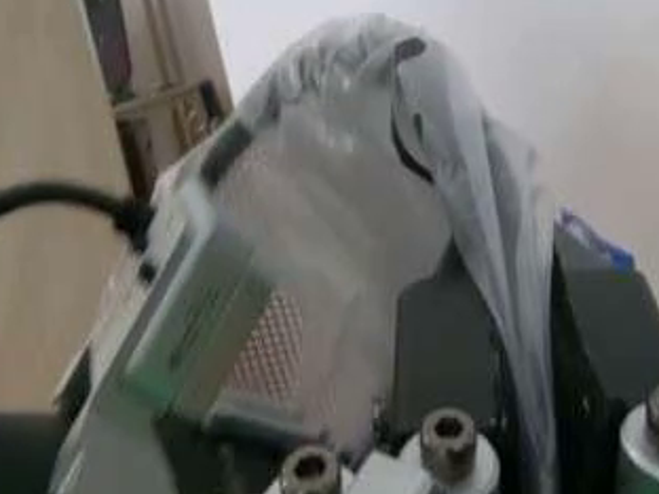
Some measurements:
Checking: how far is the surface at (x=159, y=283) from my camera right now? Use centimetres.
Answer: 19.1 cm
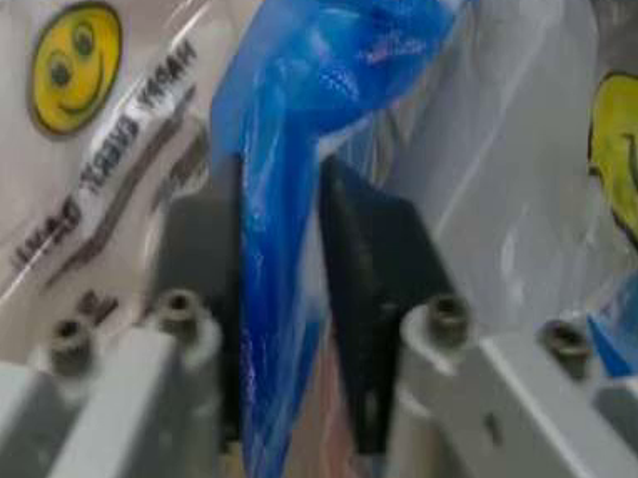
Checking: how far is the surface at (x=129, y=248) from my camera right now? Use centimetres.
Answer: 42.7 cm
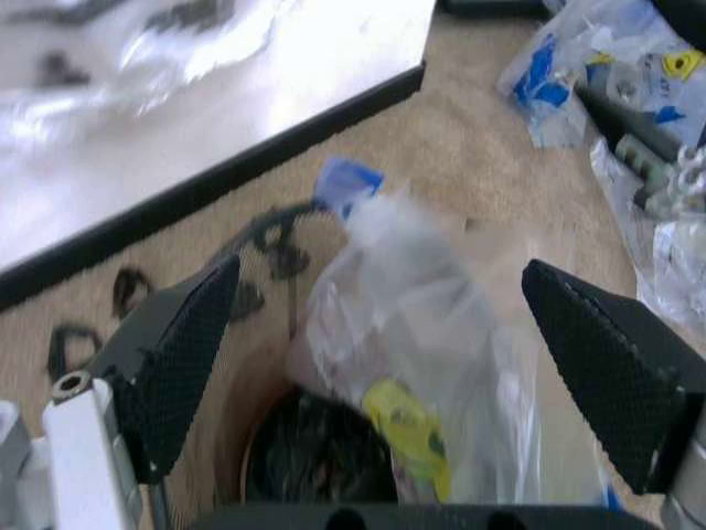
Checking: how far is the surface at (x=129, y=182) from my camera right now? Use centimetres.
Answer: 49.0 cm
